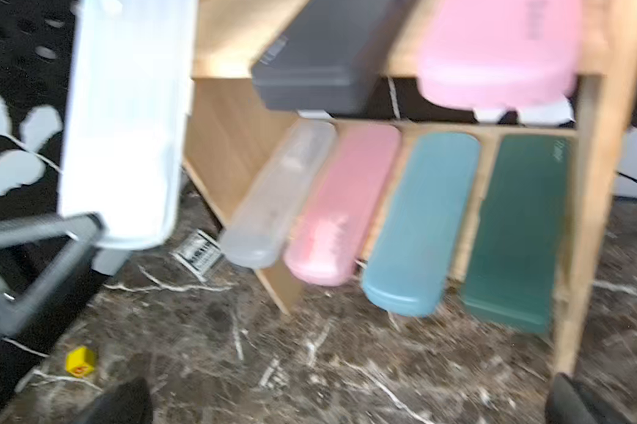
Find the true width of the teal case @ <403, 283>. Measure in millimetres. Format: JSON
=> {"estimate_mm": 72}
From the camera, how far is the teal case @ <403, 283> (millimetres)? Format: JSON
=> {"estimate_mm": 367}
